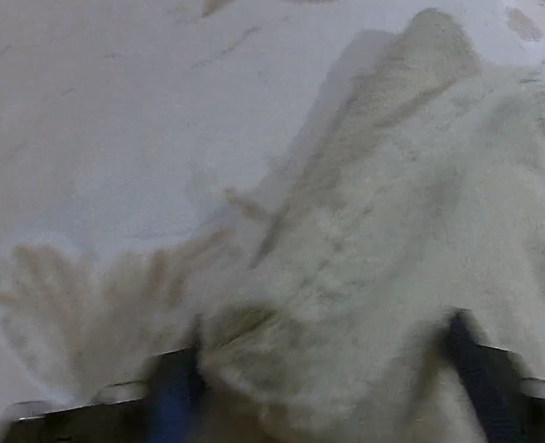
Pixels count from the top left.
Prompt: Along the viewing direction, how far away is the spot at pixel (71, 201)?
Response: Somewhere near 11.6 cm.

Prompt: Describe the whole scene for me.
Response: A blurry close-up of a fuzzy, cream or greenish-grey fabric item bunched up on the right and bottom. It lies on a pale surface with a faint brown, leaf-like pattern. Dark gripper parts show at the bottom edge, close against the fabric.

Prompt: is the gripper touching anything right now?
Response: yes, a fuzzy cream fabric

Prompt: I want the one farther from the camera, the cream fuzzy garment seen at (413, 216) or the floral bedspread seen at (107, 72).
Response: That's the cream fuzzy garment.

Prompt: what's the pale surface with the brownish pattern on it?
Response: looks like a patterned sheet or cloth

Prompt: Is the spot at pixel (363, 266) less than 20 cm from the camera? (Y/N)
Response: Y.

